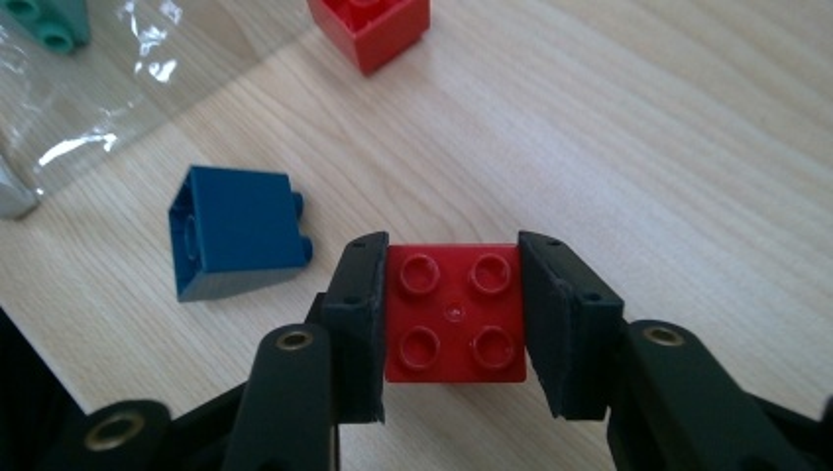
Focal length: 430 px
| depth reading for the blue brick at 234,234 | 12 cm |
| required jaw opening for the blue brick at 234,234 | 4 cm |
